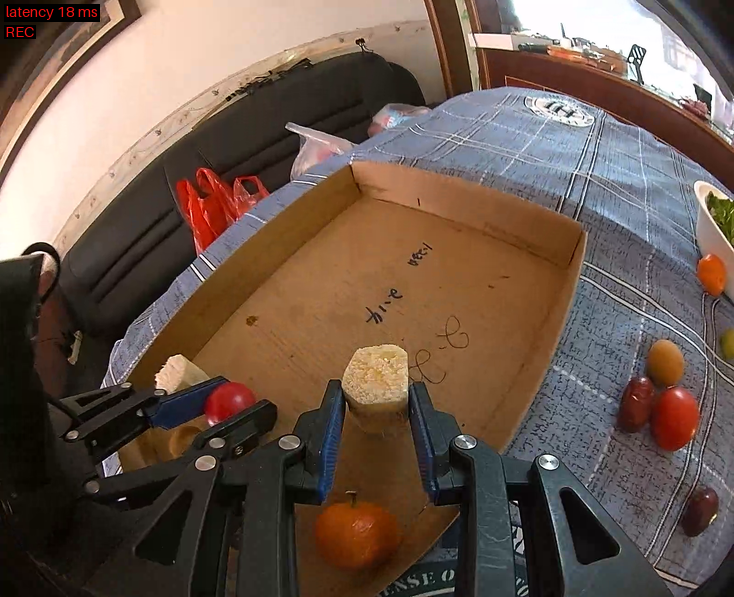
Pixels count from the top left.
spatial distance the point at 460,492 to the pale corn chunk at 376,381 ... 2.3 in
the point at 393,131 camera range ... 12.9 in
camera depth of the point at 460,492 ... 2.5 in
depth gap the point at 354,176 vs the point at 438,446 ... 6.3 in
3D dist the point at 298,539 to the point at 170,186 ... 43.8 in
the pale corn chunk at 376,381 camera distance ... 4.4 in
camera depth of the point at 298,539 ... 4.2 in
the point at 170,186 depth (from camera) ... 29.4 in
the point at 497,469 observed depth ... 2.5 in
